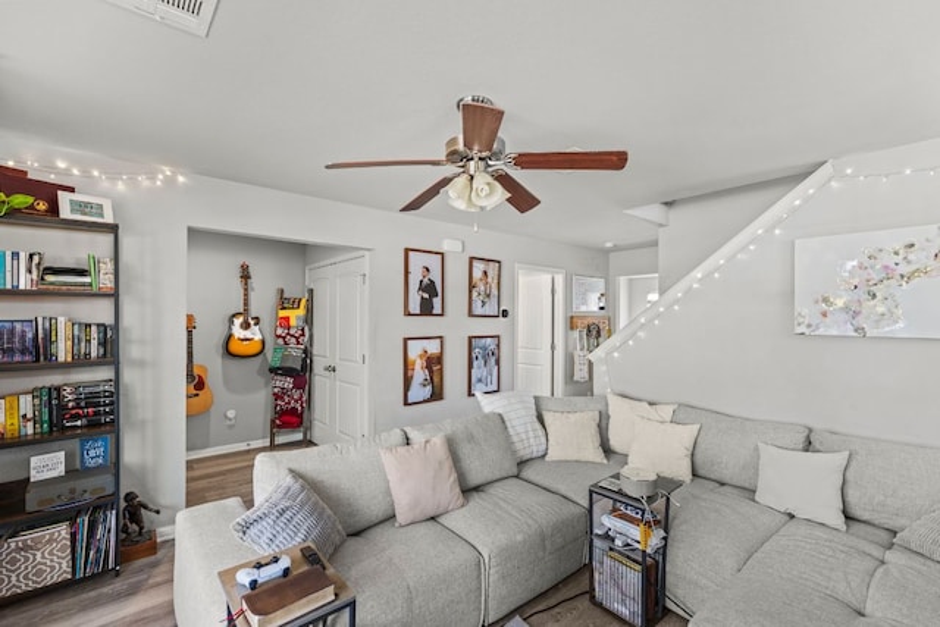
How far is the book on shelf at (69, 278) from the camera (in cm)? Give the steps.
Endpoints: (40, 276), (91, 278)
Physical size ≈ 28.1 cm
Apparent size = √((91 − 40)² + (278 − 276)²) = 51 px
Focal length ≈ 420 px
Distance = focal length × physical size ÷ apparent size = 420 × 28.1 ÷ 51 = 231.4 cm
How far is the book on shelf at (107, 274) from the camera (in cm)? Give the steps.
Endpoints: (106, 257), (106, 291)
Physical size ≈ 19.9 cm
Apparent size = 291 − 257 = 34 px
Distance = focal length × physical size ÷ apparent size = 420 × 19.9 ÷ 34 = 245.8 cm
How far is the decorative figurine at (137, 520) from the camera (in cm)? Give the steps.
Endpoints: (130, 490), (130, 540)
Physical size ≈ 30.4 cm
Apparent size = 540 − 490 = 50 px
Distance = focal length × physical size ÷ apparent size = 420 × 30.4 ÷ 50 = 255.4 cm
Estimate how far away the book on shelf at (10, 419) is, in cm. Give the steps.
Endpoints: (11, 394), (12, 438)
Physical size ≈ 22.5 cm
Apparent size = √((12 − 11)² + (438 − 394)²) = 44 px
Distance = focal length × physical size ÷ apparent size = 420 × 22.5 ÷ 44 = 214.8 cm
